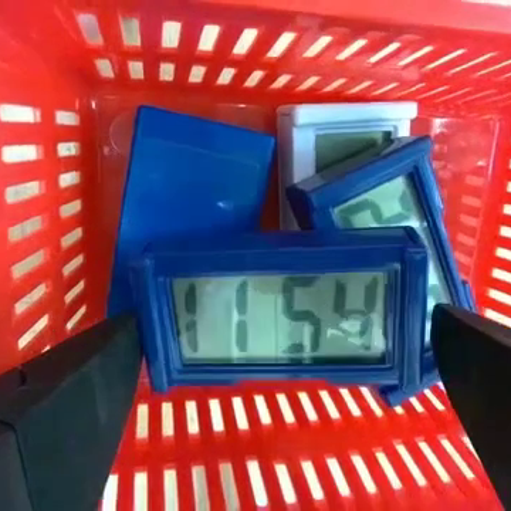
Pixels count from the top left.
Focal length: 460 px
Prompt: Suppose the image is mirrored across its horizontal midline. Is the red tray @ (17, 213) then right or left of centre?
Response: left

Prompt: If this photo were rotated a quarter turn clockwise, which part would the red tray @ (17, 213) end up in, top or bottom?
Response: top

